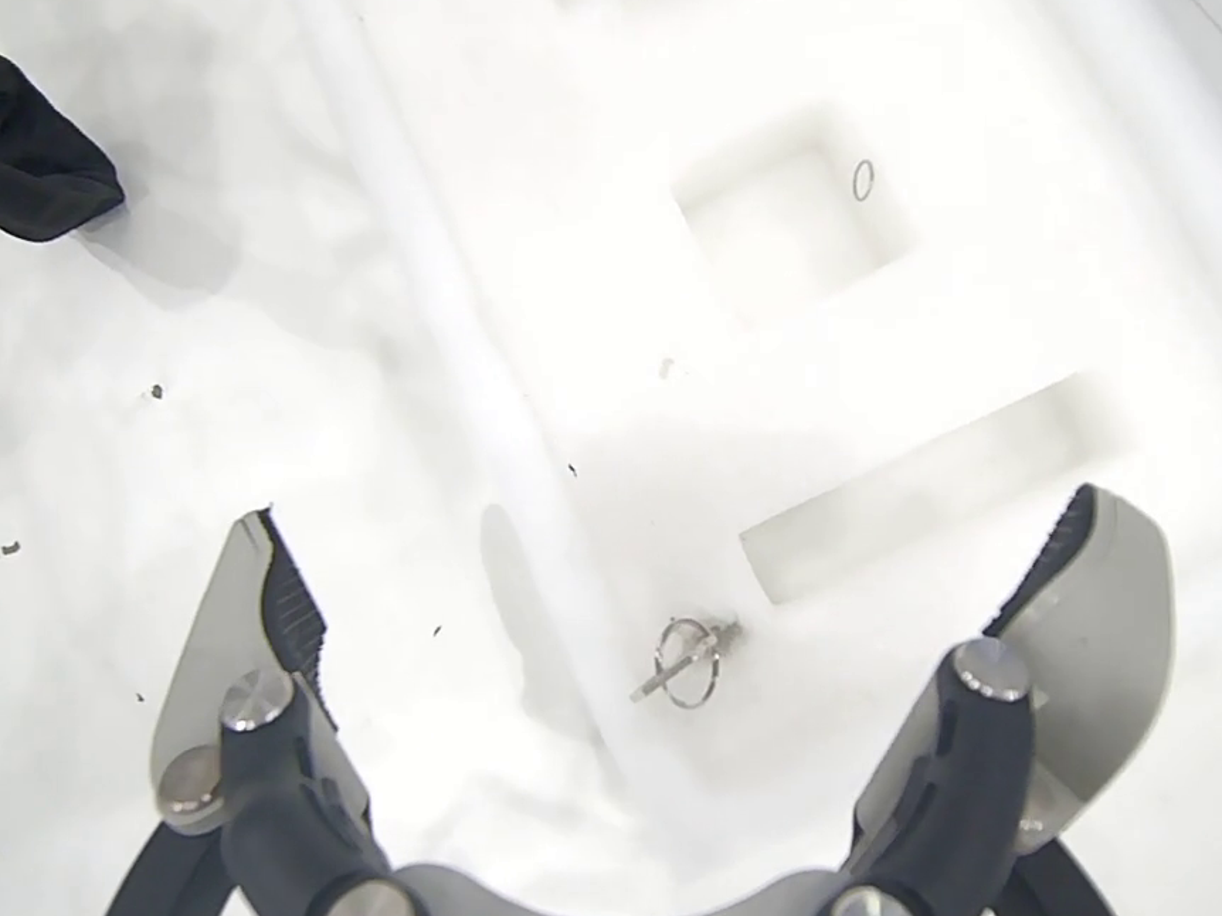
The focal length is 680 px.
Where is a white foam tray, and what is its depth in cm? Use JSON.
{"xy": [621, 19], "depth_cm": 18.9}
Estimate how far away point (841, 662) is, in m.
0.173
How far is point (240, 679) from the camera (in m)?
0.090
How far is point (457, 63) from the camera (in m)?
0.192
